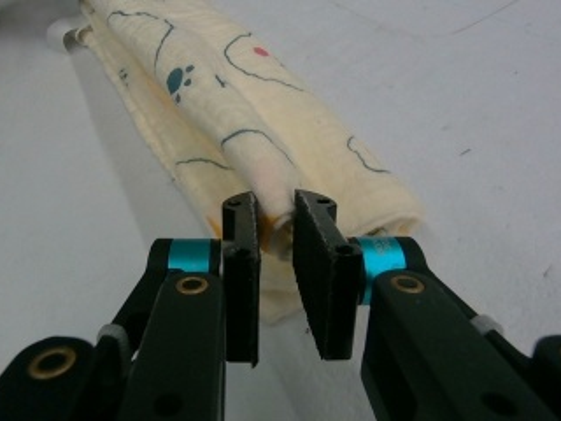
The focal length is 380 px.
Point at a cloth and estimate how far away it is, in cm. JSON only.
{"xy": [241, 132], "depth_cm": 13.7}
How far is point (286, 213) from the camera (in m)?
0.109
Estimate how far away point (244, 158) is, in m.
0.128
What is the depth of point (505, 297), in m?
0.114
